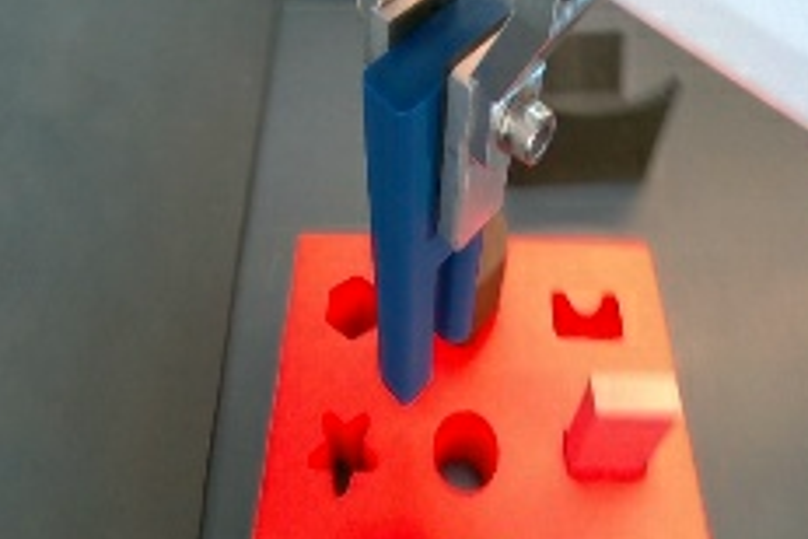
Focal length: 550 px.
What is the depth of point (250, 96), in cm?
47.9
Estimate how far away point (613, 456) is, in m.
0.277
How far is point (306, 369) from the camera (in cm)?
32.0
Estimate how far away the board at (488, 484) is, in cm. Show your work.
Real span ≈ 22.9 cm
Opposite edges: (264, 484), (697, 484)
Span in pixels = 697 − 264 = 433 px
Depth = focal length × real span / span in pixels = 550 × 22.9 / 433 = 29.1 cm
